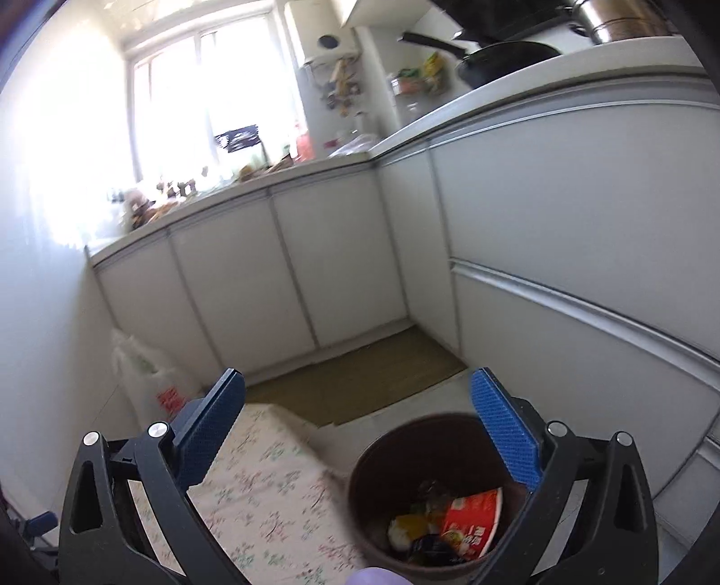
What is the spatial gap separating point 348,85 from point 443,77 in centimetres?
56.0

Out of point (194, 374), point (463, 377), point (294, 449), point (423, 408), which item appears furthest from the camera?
point (194, 374)

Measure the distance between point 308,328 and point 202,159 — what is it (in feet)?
3.767

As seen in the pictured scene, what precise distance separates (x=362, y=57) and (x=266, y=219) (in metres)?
1.172

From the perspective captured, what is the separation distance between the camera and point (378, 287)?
1.092 metres

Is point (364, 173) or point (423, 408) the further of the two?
point (364, 173)

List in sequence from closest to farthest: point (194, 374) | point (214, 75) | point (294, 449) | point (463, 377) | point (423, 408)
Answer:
1. point (294, 449)
2. point (423, 408)
3. point (463, 377)
4. point (194, 374)
5. point (214, 75)

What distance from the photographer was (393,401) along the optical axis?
2.717ft

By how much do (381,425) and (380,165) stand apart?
33.83 inches

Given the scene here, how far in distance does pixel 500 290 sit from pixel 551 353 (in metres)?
0.177

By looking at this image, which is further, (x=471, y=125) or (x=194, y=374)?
(x=194, y=374)

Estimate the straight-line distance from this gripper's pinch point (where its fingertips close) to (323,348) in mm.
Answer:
994

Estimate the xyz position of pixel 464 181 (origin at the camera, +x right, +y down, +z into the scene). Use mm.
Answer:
(226, -243, 539)

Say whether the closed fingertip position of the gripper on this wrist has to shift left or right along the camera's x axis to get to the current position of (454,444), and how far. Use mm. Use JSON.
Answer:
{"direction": "right", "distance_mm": 152}

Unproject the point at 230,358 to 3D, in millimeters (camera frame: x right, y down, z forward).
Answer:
(-510, 255, 987)

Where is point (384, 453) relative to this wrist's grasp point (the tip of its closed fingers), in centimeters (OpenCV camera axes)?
(3.6, 20.3, 23.8)

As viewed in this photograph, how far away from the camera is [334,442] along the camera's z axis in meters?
0.719

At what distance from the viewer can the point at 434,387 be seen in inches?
33.04

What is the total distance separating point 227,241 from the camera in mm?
879

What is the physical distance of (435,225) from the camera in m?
0.719

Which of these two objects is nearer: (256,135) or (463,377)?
(463,377)

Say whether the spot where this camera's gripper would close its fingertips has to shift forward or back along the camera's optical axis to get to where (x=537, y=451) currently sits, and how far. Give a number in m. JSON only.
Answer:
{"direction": "back", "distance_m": 0.072}

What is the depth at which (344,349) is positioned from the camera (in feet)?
3.720

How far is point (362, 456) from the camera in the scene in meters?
0.347

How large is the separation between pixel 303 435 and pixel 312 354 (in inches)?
18.34

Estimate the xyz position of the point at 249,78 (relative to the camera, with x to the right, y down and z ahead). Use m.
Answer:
(-0.661, -1.286, 1.183)

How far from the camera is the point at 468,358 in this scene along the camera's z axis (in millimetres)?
776
